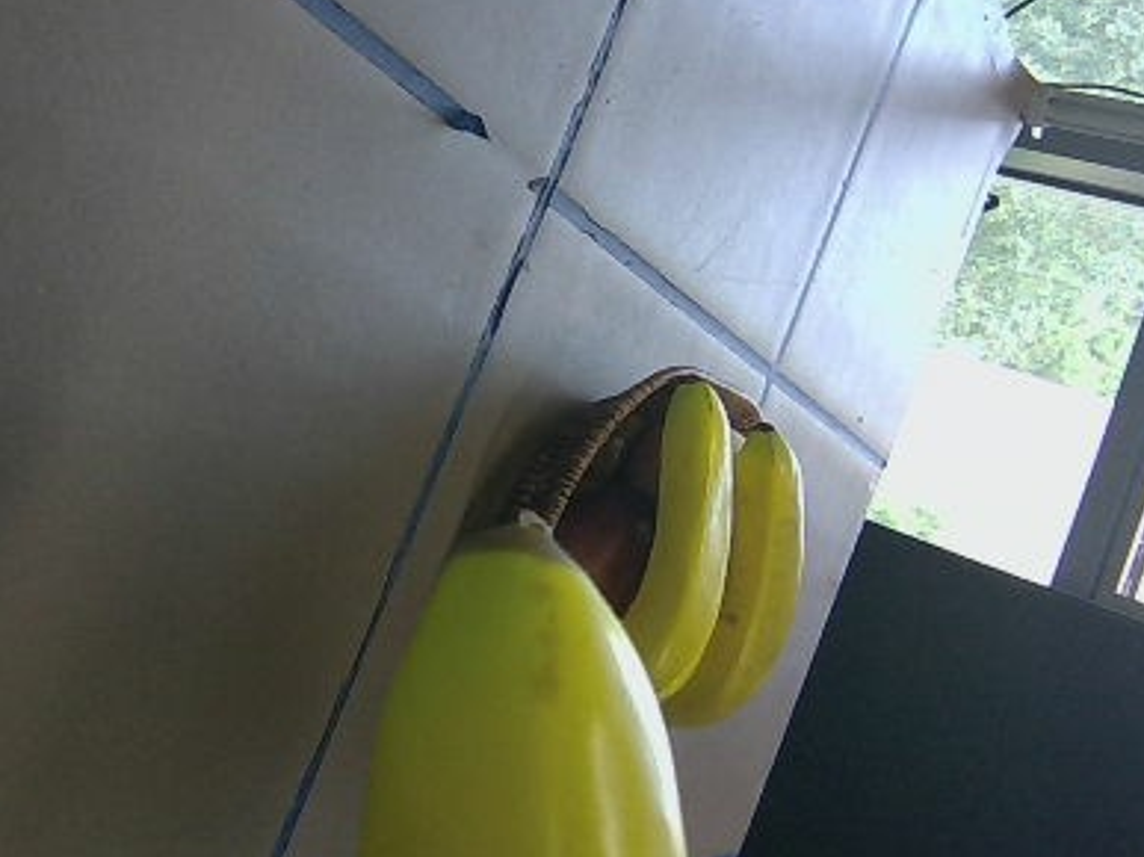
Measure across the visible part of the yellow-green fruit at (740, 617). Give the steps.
Physical size ≈ 15.4 cm
Edge pixels: (710, 721), (791, 450)
Size in the image = √((791 - 710)² + (721 - 450)²) = 283 px
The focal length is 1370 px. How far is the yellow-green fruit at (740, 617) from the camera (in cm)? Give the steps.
Distance = focal length · physical size / size in the image = 1370 · 15.4 / 283 = 74.6 cm
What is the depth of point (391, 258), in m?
0.58
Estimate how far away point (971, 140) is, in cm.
124.7
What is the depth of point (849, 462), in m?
1.22
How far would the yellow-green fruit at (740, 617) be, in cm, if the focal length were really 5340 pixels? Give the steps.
Distance = focal length · physical size / size in the image = 5340 · 15.4 / 283 = 290.6 cm
